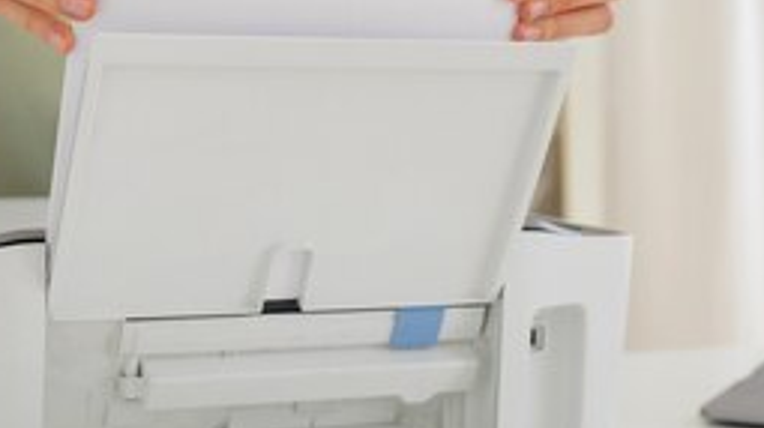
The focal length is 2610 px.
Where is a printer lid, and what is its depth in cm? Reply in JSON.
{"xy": [295, 172], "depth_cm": 112.6}
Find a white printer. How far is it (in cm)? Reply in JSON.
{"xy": [211, 315], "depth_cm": 115.0}
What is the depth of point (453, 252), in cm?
117.5
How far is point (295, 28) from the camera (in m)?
1.100
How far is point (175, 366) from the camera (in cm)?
115.2
